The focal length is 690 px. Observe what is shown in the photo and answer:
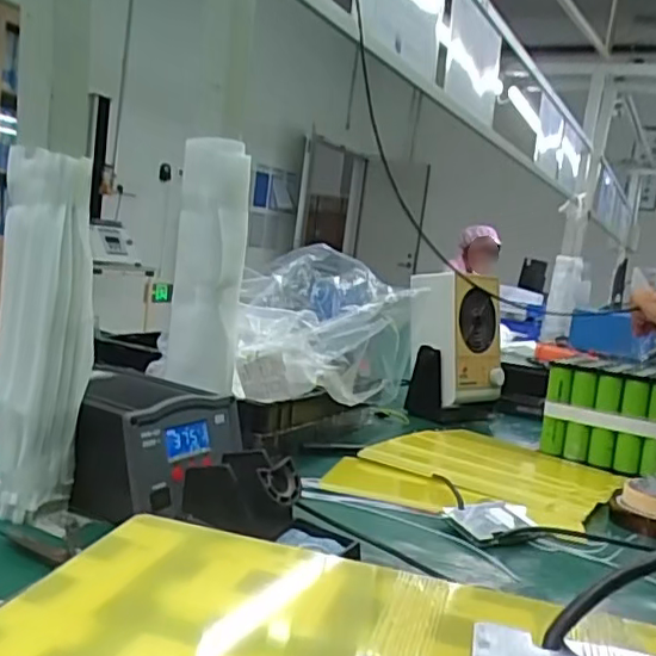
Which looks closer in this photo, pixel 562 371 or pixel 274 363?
pixel 274 363

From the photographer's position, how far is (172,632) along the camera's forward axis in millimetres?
214

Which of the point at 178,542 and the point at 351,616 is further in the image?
the point at 178,542

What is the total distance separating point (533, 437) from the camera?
44.00 inches

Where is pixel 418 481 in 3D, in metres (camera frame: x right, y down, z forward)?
(0.108, 0.183, 0.829)

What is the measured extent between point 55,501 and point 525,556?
419 millimetres

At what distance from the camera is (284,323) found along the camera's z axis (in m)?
0.86

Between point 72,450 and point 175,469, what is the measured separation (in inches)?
3.64

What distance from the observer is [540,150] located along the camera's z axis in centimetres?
227.5

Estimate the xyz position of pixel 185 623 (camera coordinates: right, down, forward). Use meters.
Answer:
(-0.045, 0.093, 0.219)

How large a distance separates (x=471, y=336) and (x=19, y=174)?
0.79 m

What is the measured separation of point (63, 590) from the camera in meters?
0.23

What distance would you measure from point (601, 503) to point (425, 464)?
0.664 ft

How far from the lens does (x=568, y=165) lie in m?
2.55

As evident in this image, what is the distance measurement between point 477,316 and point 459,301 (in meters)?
0.07

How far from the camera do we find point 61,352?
591 mm

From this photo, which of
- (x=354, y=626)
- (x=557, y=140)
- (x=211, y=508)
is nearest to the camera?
(x=354, y=626)

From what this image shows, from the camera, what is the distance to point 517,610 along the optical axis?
0.817 feet

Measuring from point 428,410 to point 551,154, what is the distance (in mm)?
1501

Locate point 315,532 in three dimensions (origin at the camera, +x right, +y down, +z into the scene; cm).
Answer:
(-1.1, 17.3, 58.6)

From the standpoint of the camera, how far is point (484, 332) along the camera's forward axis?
1183mm

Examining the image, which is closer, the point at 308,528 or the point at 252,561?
the point at 252,561

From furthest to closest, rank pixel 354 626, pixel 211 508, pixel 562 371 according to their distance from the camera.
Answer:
pixel 562 371, pixel 211 508, pixel 354 626
